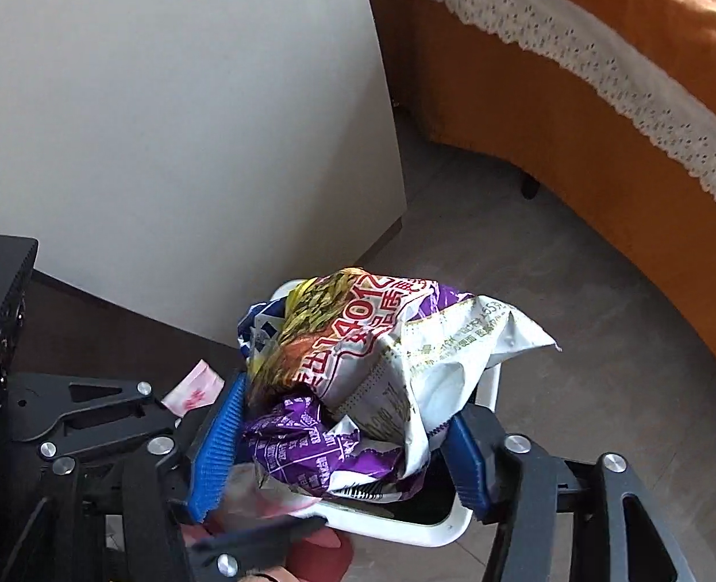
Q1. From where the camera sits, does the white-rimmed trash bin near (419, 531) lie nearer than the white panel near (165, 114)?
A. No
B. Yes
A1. A

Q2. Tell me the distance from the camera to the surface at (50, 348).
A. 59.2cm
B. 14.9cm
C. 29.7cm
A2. A

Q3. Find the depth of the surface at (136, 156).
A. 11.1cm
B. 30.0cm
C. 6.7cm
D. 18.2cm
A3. D

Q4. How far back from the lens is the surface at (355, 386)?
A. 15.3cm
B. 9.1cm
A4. B

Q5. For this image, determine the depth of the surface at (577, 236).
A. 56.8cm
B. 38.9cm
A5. A

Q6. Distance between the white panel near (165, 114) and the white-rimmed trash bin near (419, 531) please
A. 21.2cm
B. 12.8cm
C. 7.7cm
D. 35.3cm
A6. D

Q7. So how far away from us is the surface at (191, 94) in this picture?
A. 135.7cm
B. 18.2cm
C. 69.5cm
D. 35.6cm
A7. B

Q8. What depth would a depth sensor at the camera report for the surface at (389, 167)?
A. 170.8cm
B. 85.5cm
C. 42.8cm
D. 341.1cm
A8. C

